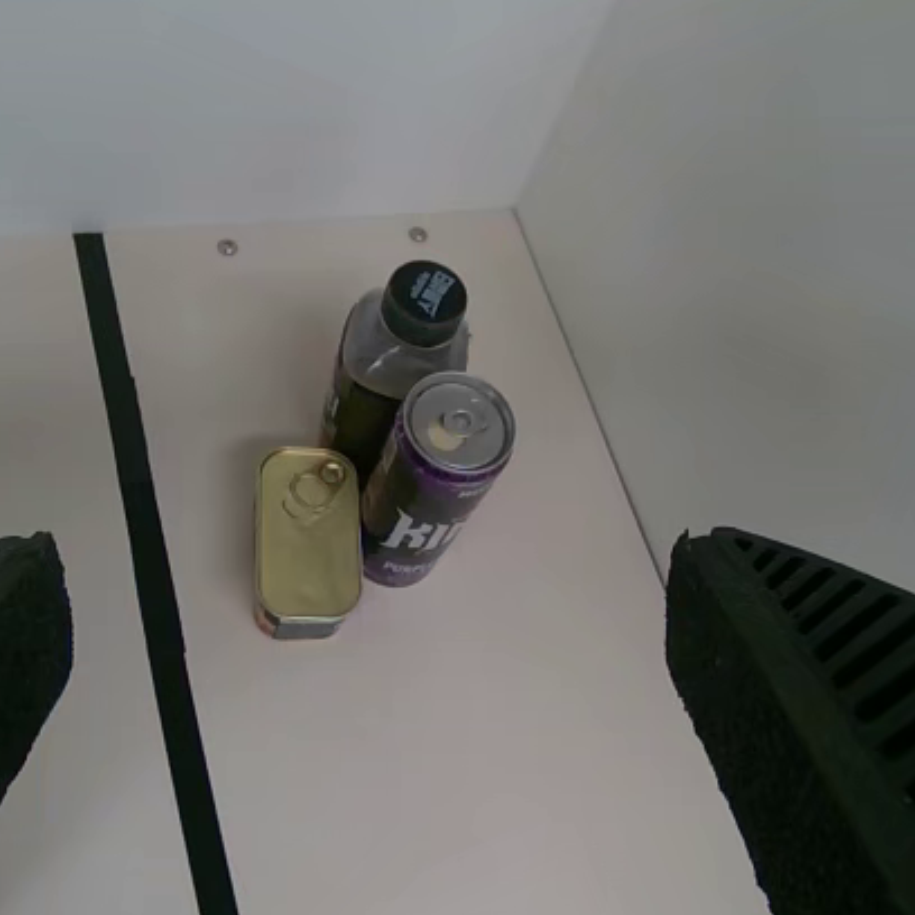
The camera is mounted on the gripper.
Input: A guess about which side of the dark strip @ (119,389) the bottle @ (402,333) is on turned out incorrect. Which side was guessed, right or left?
Output: left
Input: Would pulling the dark strip toward the bottle @ (402,333) mean dragging it to the right in the image?
Output: yes
